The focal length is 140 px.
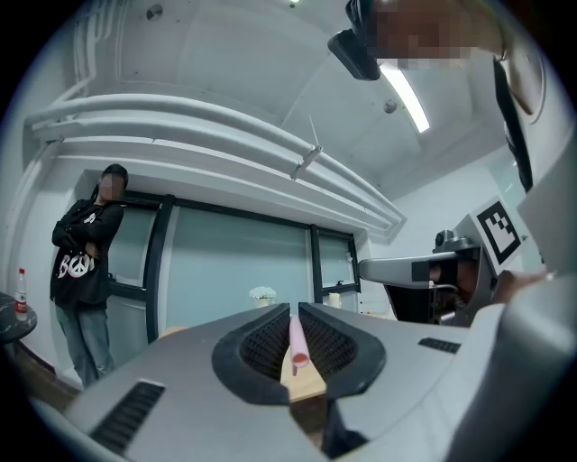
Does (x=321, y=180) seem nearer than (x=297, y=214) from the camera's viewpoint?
Yes

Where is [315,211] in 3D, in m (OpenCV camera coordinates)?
(0.304, -0.236, 1.549)

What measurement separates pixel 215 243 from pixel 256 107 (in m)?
1.859

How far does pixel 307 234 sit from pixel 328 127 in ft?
5.741

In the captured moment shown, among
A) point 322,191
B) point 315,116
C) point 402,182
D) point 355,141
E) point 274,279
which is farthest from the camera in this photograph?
point 402,182

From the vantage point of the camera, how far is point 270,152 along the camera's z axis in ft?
3.184

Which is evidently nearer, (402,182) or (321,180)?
(321,180)

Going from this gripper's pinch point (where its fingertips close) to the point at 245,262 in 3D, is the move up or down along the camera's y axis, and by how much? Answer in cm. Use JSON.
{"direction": "down", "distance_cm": 24.6}

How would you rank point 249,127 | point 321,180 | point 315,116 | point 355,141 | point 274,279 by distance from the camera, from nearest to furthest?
point 249,127 → point 321,180 → point 274,279 → point 315,116 → point 355,141

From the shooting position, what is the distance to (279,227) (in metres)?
1.619

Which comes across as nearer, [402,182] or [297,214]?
[297,214]

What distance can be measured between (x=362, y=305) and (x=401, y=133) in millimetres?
2953

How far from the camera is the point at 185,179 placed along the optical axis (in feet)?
2.927

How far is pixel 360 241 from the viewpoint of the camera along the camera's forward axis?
6.863 ft

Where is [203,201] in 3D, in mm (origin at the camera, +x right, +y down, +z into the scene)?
(-839, -293, 1169)

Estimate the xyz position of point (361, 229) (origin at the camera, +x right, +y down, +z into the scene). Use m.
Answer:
(1.172, -0.036, 2.052)

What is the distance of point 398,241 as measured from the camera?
2.289m

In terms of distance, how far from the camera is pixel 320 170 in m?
1.241

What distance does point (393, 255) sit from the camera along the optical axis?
232.5cm

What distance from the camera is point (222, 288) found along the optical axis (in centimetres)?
109.4

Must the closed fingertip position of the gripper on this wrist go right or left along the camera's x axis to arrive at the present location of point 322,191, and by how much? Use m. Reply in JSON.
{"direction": "right", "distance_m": 0.366}

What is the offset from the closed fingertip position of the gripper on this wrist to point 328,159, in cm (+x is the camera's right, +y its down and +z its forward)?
(32.0, -67.0, 93.6)

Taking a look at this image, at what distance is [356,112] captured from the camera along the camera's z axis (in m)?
1.539

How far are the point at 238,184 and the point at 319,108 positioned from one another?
5.496ft

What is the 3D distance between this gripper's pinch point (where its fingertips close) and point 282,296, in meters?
1.411

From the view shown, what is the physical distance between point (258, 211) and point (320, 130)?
1710mm

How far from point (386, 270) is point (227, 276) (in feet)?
4.237
